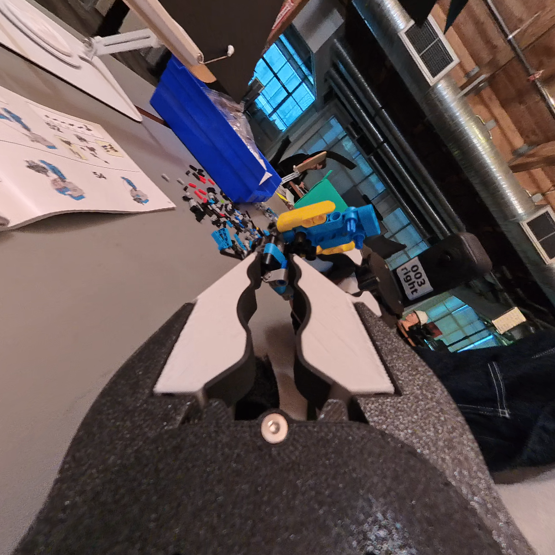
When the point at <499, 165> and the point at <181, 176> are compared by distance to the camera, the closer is the point at <181, 176>.
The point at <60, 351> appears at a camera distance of 12 cm.
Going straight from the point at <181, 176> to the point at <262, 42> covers 30 cm.
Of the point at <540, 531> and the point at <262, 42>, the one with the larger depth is the point at <262, 42>.
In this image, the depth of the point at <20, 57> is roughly 25 cm.
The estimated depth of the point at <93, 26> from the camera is 246 cm.
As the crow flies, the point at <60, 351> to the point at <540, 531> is 45 cm.
